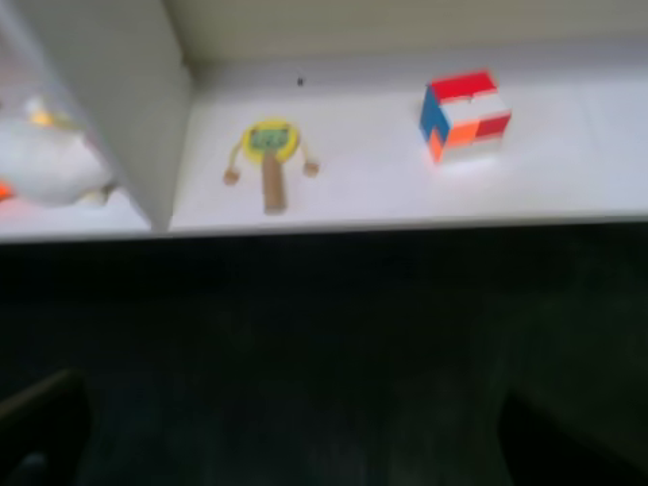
### I'm about to grab the puzzle cube. How wide is it? Answer in a sentence.
That'd be about 6.5 centimeters.

